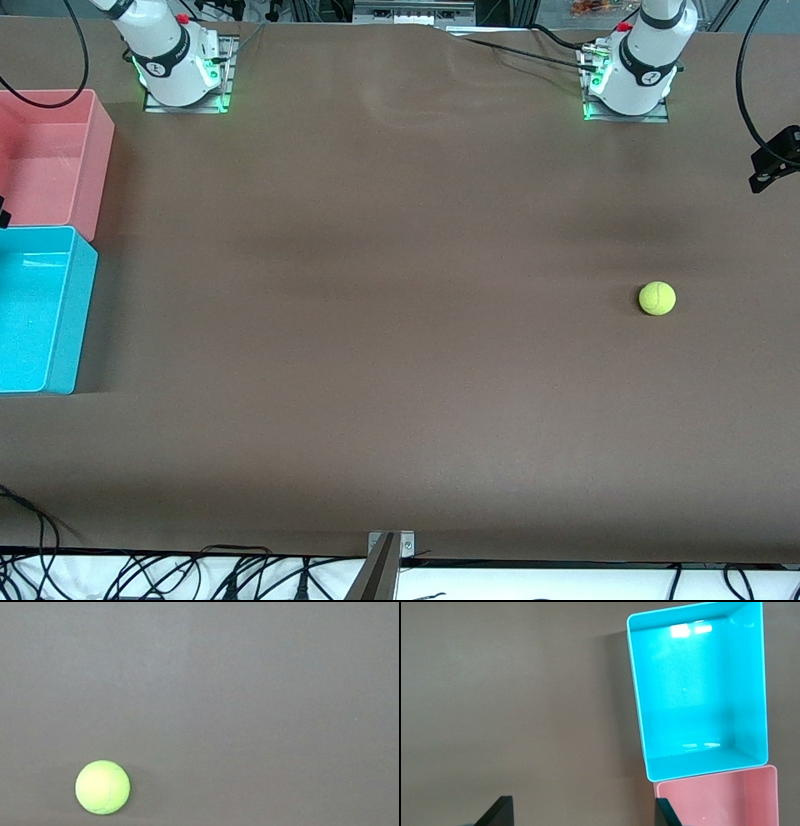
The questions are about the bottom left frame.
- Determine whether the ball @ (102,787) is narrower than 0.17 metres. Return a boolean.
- True
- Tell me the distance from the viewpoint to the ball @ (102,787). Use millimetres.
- Approximately 559 millimetres.
